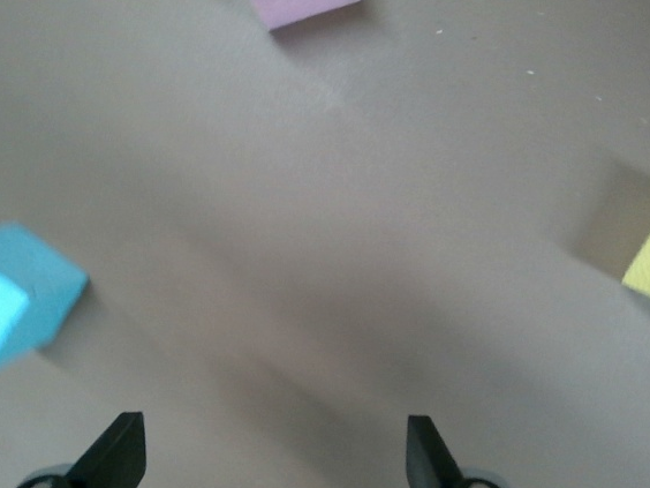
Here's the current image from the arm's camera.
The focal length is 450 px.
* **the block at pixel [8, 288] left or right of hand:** Left.
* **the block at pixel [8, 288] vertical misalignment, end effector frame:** Up 34 millimetres.
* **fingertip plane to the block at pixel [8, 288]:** 94 millimetres.
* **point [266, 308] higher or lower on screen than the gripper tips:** Higher.
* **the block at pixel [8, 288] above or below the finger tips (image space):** Above.
